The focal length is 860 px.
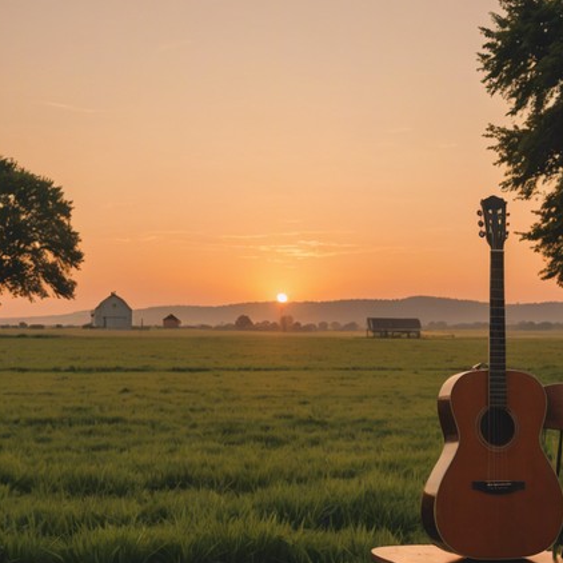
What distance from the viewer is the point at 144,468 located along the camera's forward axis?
1055 cm

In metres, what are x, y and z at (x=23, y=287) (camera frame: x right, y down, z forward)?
(-21.28, 0.54, 71.97)

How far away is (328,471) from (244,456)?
1.55 metres

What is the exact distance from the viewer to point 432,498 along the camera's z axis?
384cm

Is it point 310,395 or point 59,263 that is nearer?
point 310,395

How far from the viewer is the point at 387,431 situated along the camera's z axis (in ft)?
48.0

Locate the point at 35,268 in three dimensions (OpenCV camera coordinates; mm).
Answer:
(-20364, -1008, 72242)

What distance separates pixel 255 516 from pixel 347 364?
29661mm

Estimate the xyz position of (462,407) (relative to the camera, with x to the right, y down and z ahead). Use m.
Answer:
(0.82, 0.57, 3.86)

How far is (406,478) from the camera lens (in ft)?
31.7

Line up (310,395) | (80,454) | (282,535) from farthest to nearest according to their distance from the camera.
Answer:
(310,395) → (80,454) → (282,535)

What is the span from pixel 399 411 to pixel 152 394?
23.2 feet

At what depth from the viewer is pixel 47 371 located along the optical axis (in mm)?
31344

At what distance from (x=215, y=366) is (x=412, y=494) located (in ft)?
90.1

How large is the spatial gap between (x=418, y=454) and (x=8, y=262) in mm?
64775

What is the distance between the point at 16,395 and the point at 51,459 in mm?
10776

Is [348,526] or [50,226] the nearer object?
[348,526]

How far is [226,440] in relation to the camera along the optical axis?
13388 millimetres

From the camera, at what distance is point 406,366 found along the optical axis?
3529cm

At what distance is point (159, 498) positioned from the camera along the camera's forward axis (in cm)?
848

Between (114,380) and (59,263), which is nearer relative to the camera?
(114,380)

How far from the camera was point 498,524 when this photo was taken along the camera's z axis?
387 centimetres

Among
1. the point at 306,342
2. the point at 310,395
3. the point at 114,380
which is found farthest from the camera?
the point at 306,342
